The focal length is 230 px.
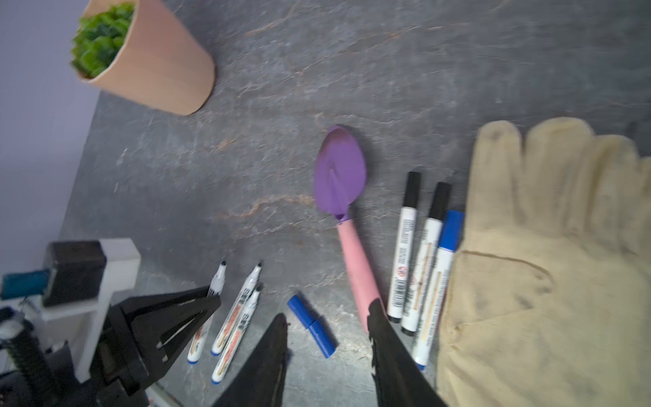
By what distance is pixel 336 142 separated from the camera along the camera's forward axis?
0.257 m

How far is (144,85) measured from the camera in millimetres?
291

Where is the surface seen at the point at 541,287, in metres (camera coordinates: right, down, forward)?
(0.168, 0.068, 0.181)

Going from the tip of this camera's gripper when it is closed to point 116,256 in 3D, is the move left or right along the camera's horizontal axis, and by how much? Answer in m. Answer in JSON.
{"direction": "left", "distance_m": 0.150}

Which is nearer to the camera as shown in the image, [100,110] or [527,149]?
[527,149]

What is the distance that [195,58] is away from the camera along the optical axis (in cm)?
32.8

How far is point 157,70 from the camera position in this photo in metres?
0.287

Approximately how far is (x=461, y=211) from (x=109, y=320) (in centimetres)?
32.9

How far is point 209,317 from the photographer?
0.266 m

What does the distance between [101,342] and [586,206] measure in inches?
15.56

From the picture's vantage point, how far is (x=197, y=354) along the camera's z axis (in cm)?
26.9

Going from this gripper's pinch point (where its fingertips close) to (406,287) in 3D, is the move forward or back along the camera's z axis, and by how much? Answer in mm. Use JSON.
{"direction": "forward", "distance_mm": 127}

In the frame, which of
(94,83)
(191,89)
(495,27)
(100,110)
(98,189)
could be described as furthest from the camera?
(100,110)

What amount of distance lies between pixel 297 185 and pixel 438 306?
7.54 inches

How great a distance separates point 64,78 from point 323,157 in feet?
2.051

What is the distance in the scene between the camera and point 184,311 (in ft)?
0.744

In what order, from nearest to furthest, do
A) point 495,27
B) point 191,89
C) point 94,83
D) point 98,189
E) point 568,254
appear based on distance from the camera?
1. point 568,254
2. point 495,27
3. point 94,83
4. point 191,89
5. point 98,189

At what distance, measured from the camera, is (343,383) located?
23.5 cm

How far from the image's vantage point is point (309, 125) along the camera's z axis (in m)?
0.293

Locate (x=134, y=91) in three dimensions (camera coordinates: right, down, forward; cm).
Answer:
(-25.3, -12.6, 29.5)

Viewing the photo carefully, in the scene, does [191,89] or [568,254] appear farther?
[191,89]

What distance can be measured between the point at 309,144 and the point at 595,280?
28.1 centimetres

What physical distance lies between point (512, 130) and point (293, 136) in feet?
0.756

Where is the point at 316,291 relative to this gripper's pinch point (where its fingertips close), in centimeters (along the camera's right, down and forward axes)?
(-1.4, 5.1, 16.5)

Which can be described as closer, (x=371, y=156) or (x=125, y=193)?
(x=371, y=156)

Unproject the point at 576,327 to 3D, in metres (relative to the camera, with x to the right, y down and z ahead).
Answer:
(0.186, 0.094, 0.172)

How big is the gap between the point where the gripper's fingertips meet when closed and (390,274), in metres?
0.155
